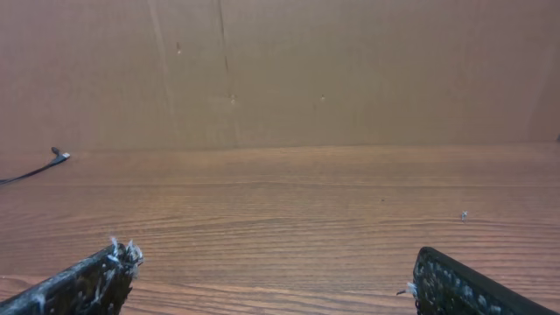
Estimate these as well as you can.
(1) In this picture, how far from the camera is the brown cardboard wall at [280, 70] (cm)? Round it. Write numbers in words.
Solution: fifty-eight centimetres
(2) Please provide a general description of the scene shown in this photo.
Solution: The photo shows a mostly bare brown surface with a wood-grain pattern, set against a plain tan-brown vertical panel. A thin dark cable enters from the left edge, and two dark gripper fingers are visible at the lower corners.
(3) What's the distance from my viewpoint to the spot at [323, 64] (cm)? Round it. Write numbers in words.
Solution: fifty-seven centimetres
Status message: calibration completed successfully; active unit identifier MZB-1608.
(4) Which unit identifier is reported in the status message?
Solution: MZB-1608
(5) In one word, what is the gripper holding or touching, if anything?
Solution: Nothing
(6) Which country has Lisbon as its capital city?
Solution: Portugal
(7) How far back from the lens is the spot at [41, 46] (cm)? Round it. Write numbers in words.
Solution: sixty-two centimetres
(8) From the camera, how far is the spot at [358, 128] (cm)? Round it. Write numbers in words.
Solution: sixty-one centimetres
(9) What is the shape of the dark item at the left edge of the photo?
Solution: It is long, thin and slightly curved.
